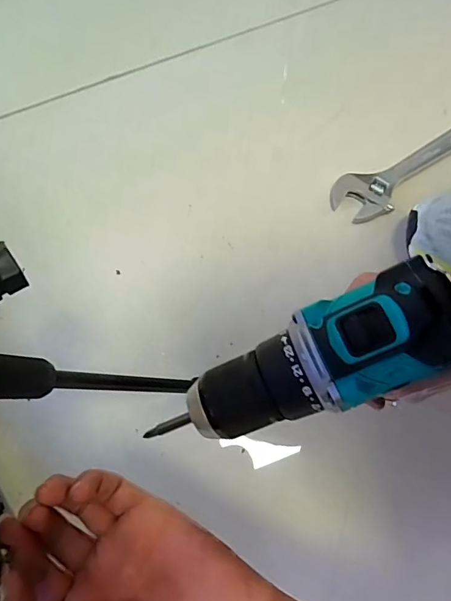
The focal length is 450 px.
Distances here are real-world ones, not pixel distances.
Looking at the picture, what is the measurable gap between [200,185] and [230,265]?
0.313ft

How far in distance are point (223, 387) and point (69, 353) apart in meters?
0.231

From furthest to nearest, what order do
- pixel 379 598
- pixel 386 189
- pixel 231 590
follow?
pixel 386 189 > pixel 379 598 > pixel 231 590

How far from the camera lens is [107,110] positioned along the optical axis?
50.4 cm

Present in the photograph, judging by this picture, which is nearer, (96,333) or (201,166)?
(96,333)

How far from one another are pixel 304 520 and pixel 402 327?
27.8 centimetres

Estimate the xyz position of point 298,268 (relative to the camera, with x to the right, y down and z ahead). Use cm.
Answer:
(7.4, -3.3, 47.0)

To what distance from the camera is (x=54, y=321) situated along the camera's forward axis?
43.7cm

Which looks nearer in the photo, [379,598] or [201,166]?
[379,598]

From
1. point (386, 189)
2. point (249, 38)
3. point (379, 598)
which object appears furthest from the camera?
point (249, 38)

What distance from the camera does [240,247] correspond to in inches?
18.59

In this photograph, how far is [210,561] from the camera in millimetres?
190

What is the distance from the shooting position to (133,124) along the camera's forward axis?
0.501 metres

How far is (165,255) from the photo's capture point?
46.4 centimetres

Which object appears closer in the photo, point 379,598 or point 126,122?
point 379,598

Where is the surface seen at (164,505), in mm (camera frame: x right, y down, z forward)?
(-30, 101, 220)

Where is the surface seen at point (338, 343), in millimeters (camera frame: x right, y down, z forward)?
(54, 21, 221)

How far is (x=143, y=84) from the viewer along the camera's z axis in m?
0.513

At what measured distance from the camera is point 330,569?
0.399 meters

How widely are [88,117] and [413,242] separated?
1.199 feet

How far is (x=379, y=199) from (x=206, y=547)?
382 mm

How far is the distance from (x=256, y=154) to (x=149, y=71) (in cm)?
15.8

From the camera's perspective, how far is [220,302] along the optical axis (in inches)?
17.94
